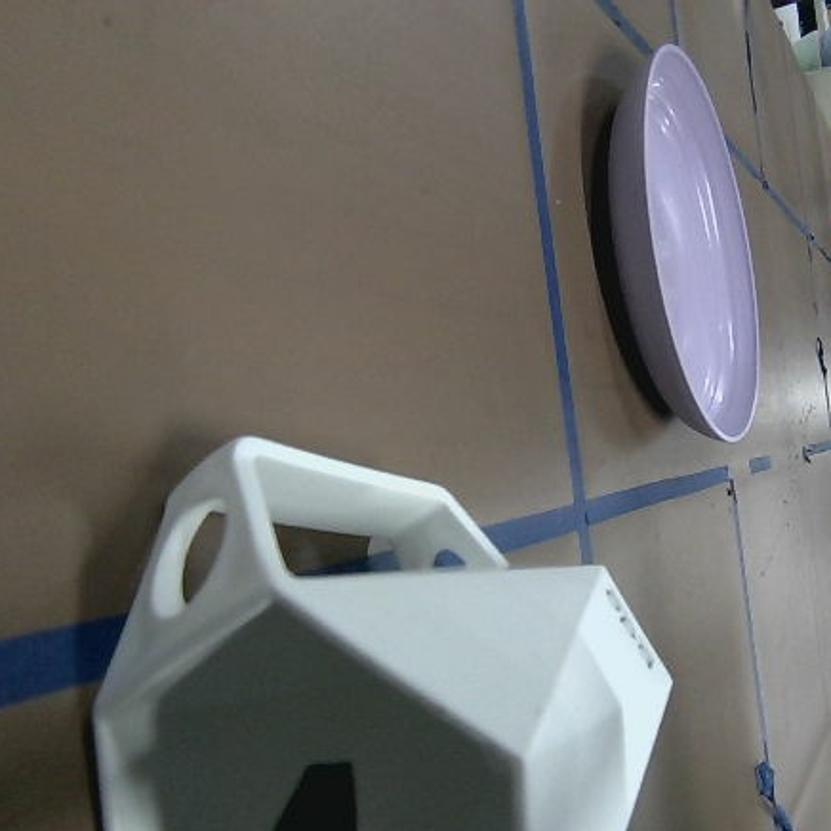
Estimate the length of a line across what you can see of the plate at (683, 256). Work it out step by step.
True span ~ 17.0 cm
Edges: (650, 62), (713, 436)
Span in the image = sqrt((713 - 650)**2 + (436 - 62)**2) = 379 px
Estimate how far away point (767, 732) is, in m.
0.563
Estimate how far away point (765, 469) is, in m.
0.648
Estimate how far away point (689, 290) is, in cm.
48.6
